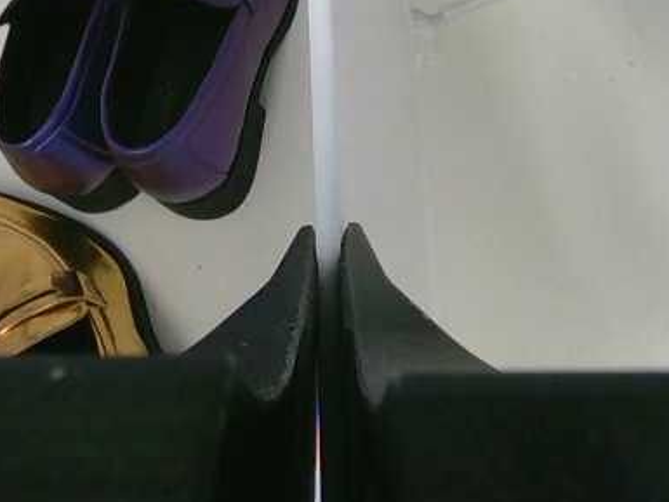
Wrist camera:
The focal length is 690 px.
Q1. If a tool sits on the left side of the purple shoe at (61, 13) in the camera's view and pushes it sideways, will the purple shoe at (61, 13) move away from the gripper?
A1. no

Q2. To shove the gold loafer at (42, 285) toward the middle of the image, which side of it do you press on, left or right?
A2. left

Q3. Reading the photo as a north-up map, which of the purple shoe at (61, 13) or the gold loafer at (42, 285) would you reach first when walking in from its southern edge?
A3. the gold loafer

